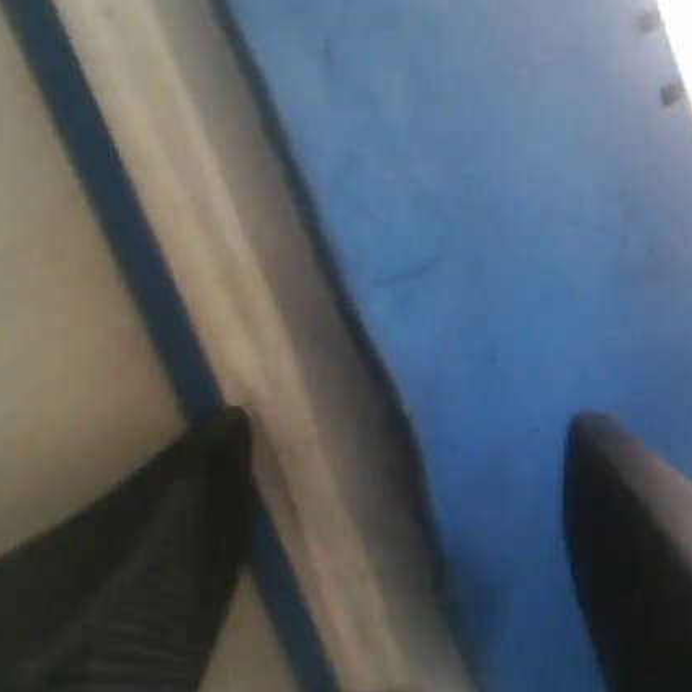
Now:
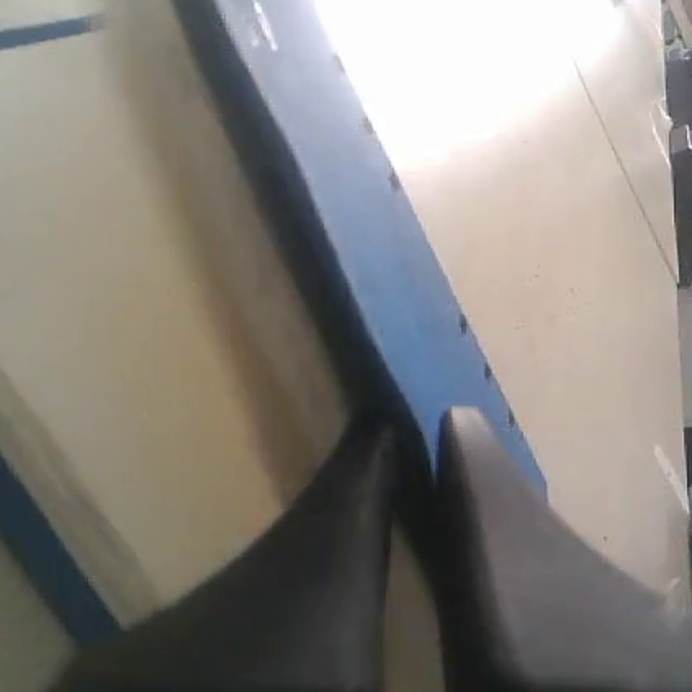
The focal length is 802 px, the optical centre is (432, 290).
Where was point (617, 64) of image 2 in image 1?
out of view
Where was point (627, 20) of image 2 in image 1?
out of view
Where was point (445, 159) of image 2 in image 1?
out of view
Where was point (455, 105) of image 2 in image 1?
out of view
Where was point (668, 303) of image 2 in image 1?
out of view
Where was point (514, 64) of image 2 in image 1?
out of view
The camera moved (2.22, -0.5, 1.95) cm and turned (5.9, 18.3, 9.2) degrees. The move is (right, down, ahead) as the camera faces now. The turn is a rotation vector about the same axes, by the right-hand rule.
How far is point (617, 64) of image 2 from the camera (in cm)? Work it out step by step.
In image 1: out of view, so can't triangulate
Depth ~ 92.1 cm
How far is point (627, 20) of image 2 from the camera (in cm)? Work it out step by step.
In image 1: out of view, so can't triangulate
Depth ~ 113.6 cm
